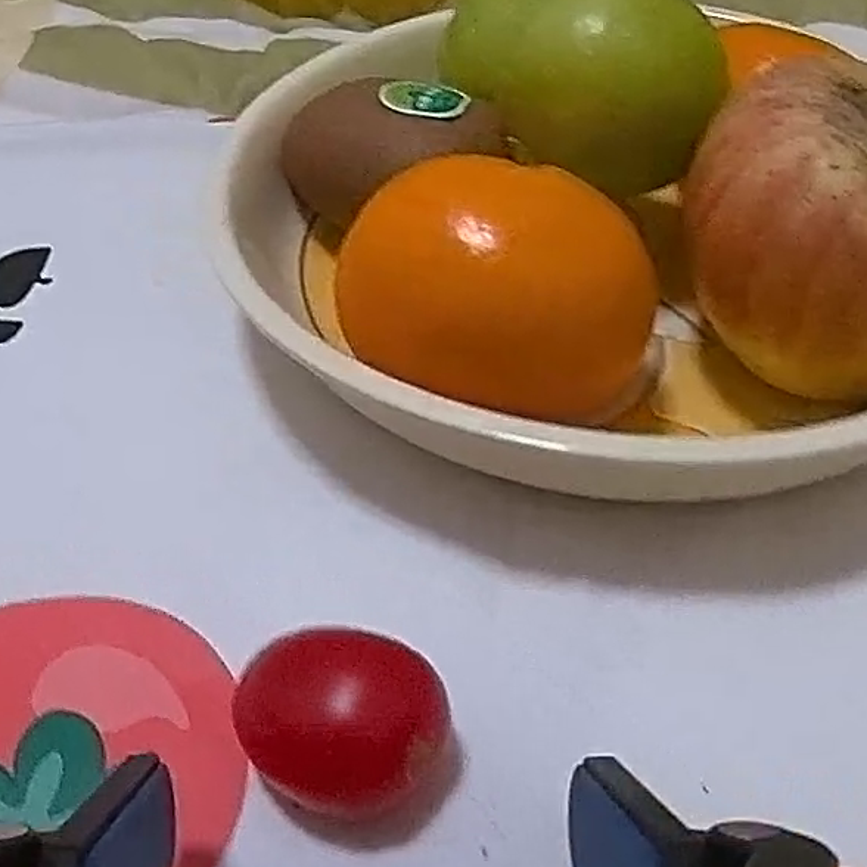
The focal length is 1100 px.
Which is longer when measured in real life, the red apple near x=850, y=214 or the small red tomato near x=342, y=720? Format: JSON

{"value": "red apple"}

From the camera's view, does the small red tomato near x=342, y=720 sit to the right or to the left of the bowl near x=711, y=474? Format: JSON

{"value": "left"}

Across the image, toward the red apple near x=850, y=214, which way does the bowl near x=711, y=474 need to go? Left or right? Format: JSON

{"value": "right"}

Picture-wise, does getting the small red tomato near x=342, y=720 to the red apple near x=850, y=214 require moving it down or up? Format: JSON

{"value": "up"}

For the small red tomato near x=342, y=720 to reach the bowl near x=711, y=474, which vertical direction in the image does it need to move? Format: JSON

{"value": "up"}

